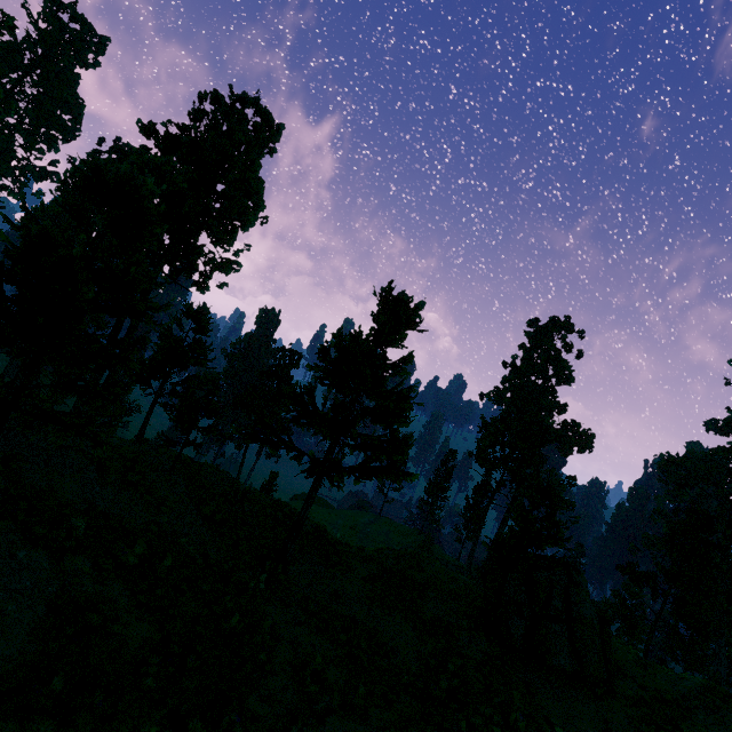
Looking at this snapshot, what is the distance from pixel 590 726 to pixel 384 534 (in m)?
55.0

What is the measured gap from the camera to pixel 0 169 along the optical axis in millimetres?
63969

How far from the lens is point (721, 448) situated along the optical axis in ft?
196

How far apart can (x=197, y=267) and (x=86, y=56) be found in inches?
2767

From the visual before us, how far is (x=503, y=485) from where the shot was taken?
49.3m

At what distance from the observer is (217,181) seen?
24375mm

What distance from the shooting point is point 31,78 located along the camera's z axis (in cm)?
5872

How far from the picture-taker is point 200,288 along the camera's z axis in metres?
24.9

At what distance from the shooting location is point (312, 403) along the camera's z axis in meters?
13.0

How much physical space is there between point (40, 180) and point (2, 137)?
957cm

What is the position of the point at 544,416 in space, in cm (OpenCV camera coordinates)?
(2395, 681, 4897)

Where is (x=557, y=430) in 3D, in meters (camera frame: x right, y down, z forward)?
(26.47, 8.93, 50.56)

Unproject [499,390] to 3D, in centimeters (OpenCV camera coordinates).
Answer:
(1969, 363, 5409)

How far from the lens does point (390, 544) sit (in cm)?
5950

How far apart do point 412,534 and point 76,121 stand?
93.1 meters

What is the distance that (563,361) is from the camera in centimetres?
4862
